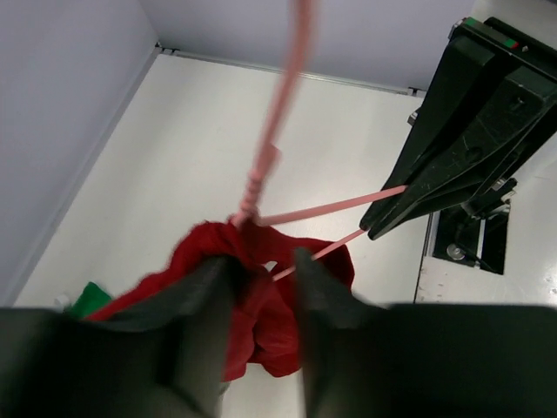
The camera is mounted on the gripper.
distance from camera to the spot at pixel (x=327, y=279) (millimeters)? I'd say 103 millimeters.
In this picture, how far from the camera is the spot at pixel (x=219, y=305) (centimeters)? 11.7 centimeters or so.
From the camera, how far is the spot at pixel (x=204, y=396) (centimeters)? Maybe 10.5 centimeters.
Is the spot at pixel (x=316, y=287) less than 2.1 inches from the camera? no
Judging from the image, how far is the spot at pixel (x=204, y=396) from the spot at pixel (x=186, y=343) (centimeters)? 3.1 centimeters
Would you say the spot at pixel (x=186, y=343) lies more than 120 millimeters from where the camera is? no
